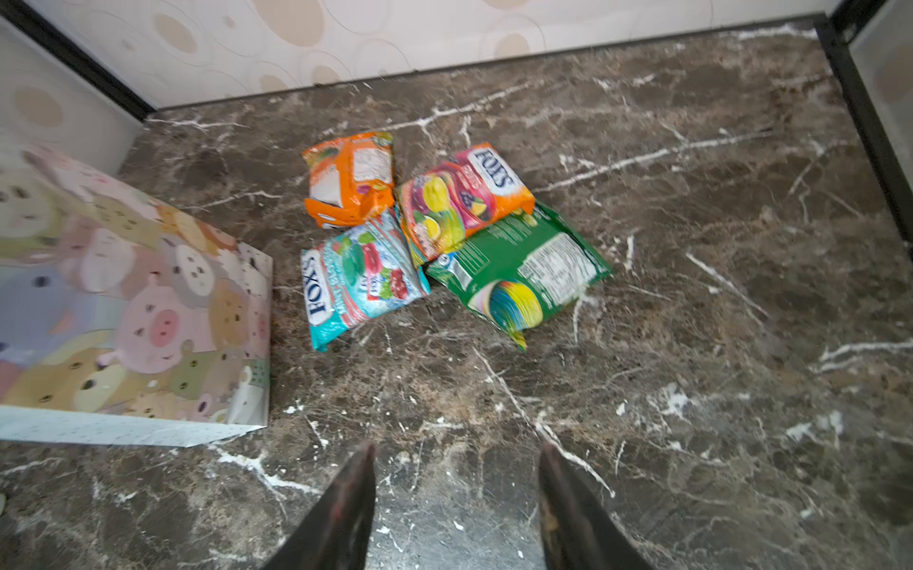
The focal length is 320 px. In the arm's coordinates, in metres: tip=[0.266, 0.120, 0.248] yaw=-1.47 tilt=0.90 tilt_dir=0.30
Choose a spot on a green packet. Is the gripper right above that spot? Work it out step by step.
Green packet: at (524, 266)
Where the gripper would land: (510, 438)
Gap right in the image ≈ 0.027 m
Gap up in the image ≈ 0.152 m
Image right, in the arm's axes = (cos(yaw), sin(yaw)) = (cos(-1.47), sin(-1.47)) = (0.101, -0.995)
Image up, in the arm's axes = (-sin(yaw), cos(yaw)) = (0.995, 0.101)
Move = gap right * image right + gap up * image up = 0.027 * (0.101, -0.995) + 0.152 * (0.995, 0.101) = (0.154, -0.012) m
Goal = tip + move = (0.266, 0.120) + (0.154, -0.012) = (0.420, 0.108) m
Distance to move = sqrt(0.154^2 + (-0.012)^2) = 0.154 m
Lined up (within 0.02 m)? 0.154 >= 0.02, so no
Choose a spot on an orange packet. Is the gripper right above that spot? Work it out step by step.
Orange packet: at (350, 163)
Where the gripper would land: (510, 438)
Gap right in the image ≈ -0.185 m
Gap up in the image ≈ 0.311 m
Image right, in the arm's axes = (cos(yaw), sin(yaw)) = (cos(-1.47), sin(-1.47)) = (0.101, -0.995)
Image up, in the arm's axes = (-sin(yaw), cos(yaw)) = (0.995, 0.101)
Move = gap right * image right + gap up * image up = -0.185 * (0.101, -0.995) + 0.311 * (0.995, 0.101) = (0.291, 0.215) m
Goal = tip + move = (0.266, 0.120) + (0.291, 0.215) = (0.557, 0.335) m
Distance to move = sqrt(0.291^2 + 0.215^2) = 0.362 m
Lined up (within 0.02 m)? 0.362 >= 0.02, so no
